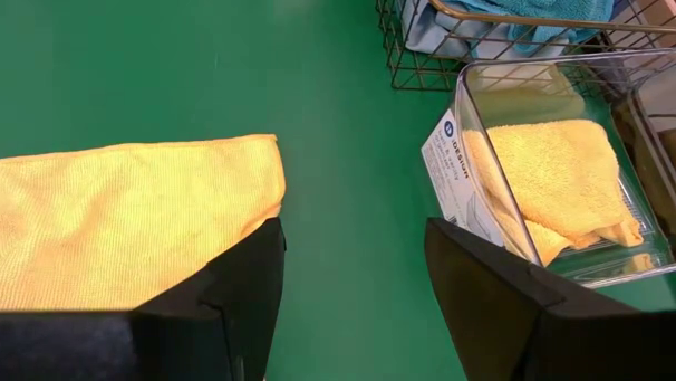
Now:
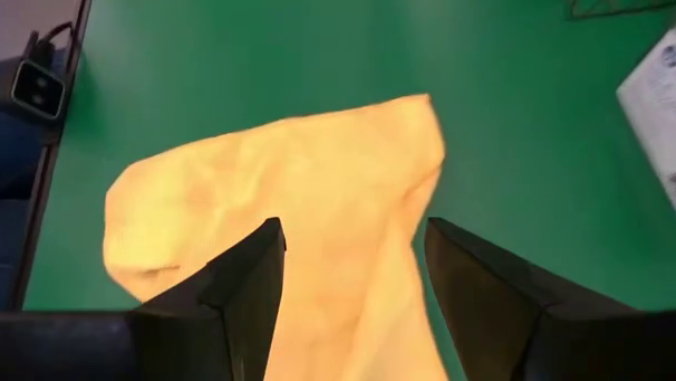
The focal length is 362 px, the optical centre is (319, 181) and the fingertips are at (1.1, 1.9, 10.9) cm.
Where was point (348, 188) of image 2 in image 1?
[190, 219]
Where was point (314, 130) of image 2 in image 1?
[158, 157]
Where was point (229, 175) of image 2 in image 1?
[50, 199]
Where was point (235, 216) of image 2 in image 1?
[53, 246]
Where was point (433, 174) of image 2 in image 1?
[273, 210]
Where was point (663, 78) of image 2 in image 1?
[444, 144]
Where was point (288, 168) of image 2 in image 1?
[124, 194]
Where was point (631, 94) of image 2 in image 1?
[429, 153]
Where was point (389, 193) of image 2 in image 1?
[232, 226]
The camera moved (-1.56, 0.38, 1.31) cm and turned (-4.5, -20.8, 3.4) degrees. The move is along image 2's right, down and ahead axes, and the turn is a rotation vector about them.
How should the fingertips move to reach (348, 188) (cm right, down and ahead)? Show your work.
In image 1: (190, 219)
Lens distortion: small
Corrected for the turn = (190, 219) rotated by (4.5, 20.8, -3.4) degrees = (328, 192)
Disparity in x = 328 - 348 = -20 px
Pixels from centre = 328 - 319 = 9 px
Depth = (focal length × move right - pixels from centre × move ahead) / disparity = (362 × (-1.56) - 9 × 1.31) / (-20) = (-564.72 - 11.79) / (-20) = -576.51 / (-20) = 28.8 cm
Right of the camera = (x - centre x) × depth / focal length = (348 - 319) × 28.8 / 362 = 2.3 cm
Down from the camera = (y - centre y) × depth / focal length = (188 - 181) × 28.8 / 362 = 0.6 cm
Offset = (right, down, depth) - fingertips = (2.3, 0.6, 28.8) - (1.1, 1.9, 10.9) = (1.2, -1.3, 17.9) cm
If I closed now, would that point be between the fingertips? no
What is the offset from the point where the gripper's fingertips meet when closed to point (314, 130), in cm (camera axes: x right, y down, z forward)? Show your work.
In image 1: (158, 157)
Lens distortion: small
Corrected for the turn = (158, 157) rotated by (4.5, 20.8, -3.4) degrees = (296, 136)
Disparity in x = 296 - 314 = -18 px
Pixels from centre = 296 - 319 = -23 px
Depth = (focal length × move right - pixels from centre × move ahead) / disparity = (362 × (-1.56) - (-23) × 1.31) / (-18) = (-564.72 - (-30.13)) / (-18) = -534.59 / (-18) = 29.7 cm
Right of the camera = (x - centre x) × depth / focal length = (314 - 319) × 29.7 / 362 = -0.4 cm
Down from the camera = (y - centre y) × depth / focal length = (130 - 181) × 29.7 / 362 = -4.2 cm
Offset = (right, down, depth) - fingertips = (-0.4, -4.2, 29.7) - (1.1, 1.9, 10.9) = (-1.5, -6.1, 18.8) cm
If I closed now, would that point be between the fingertips? no
